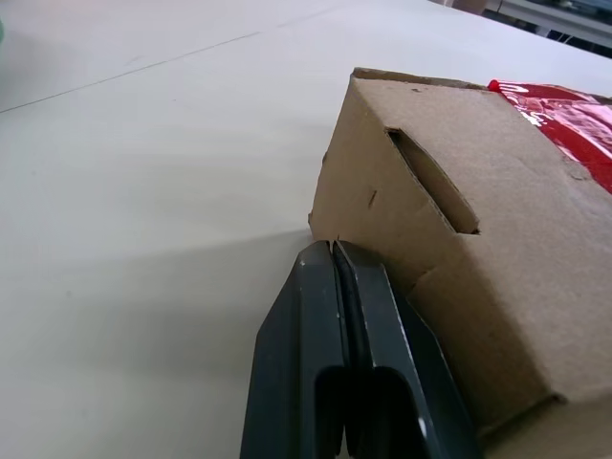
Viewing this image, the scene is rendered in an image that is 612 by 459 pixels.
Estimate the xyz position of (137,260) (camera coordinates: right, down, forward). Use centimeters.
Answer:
(-5.0, 0.9, 11.2)

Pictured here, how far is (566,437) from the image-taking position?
0.206 ft

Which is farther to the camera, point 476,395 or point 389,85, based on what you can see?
point 389,85

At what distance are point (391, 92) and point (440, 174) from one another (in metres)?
0.03

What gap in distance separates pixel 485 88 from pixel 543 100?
21 mm

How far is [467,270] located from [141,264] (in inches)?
3.54

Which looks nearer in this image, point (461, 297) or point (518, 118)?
point (461, 297)

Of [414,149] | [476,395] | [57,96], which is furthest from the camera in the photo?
[57,96]

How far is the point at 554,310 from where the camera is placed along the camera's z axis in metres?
0.06

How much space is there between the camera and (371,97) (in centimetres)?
9.7

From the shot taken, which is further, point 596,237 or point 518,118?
point 518,118

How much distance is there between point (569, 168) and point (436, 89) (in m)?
0.04

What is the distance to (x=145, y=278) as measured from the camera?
10.8 cm

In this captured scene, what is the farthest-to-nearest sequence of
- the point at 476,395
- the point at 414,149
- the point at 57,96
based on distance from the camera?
1. the point at 57,96
2. the point at 414,149
3. the point at 476,395

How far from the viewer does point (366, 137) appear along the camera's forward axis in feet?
0.31

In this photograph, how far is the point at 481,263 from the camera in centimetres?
6.4

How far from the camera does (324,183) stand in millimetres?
121

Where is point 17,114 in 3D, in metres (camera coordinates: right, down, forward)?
(-0.124, -0.050, 0.161)

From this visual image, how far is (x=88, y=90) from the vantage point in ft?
0.61

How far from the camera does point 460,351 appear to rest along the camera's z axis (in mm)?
65

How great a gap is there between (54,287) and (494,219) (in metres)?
0.11

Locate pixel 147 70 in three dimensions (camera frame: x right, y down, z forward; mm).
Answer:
(-91, -92, 215)

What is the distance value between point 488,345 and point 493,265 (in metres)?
0.01
